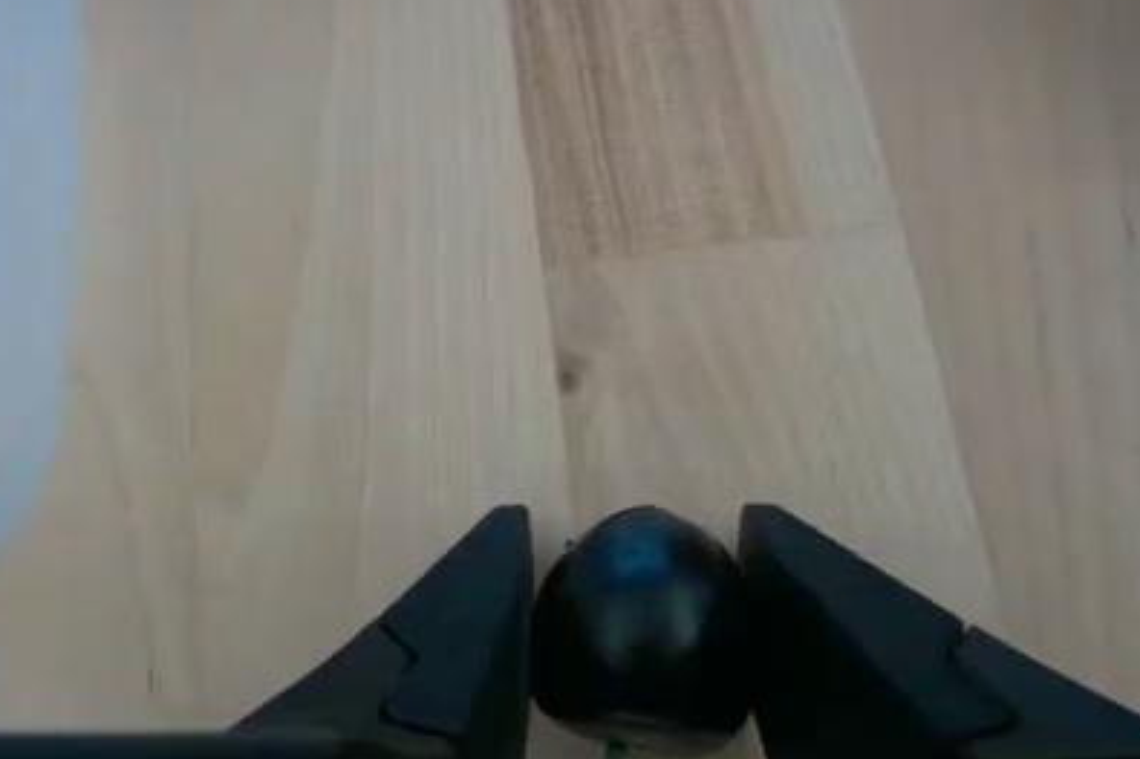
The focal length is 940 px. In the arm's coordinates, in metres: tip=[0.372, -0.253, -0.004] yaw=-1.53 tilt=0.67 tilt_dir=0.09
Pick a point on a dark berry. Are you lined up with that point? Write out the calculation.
Dark berry: at (639, 624)
Spot straight below the gripper: (610, 552)
Error right in the image ≈ 0.002 m
Error up in the image ≈ -0.009 m
Image right, in the arm's axes = (cos(yaw), sin(yaw)) = (cos(-1.53), sin(-1.53)) = (0.041, -0.999)
Image up, in the arm's axes = (-sin(yaw), cos(yaw)) = (0.999, 0.041)
Move = error right · image right + error up · image up = 0.002 · (0.041, -0.999) + (-0.009) · (0.999, 0.041) = (-0.009, -0.002) m
Goal = tip + move = (0.372, -0.253) + (-0.009, -0.002) = (0.363, -0.255) m
Distance to move = √((-0.009)² + (-0.002)²) = 0.009 m
Lined up (within 0.02 m)? 0.009 < 0.02, so yes
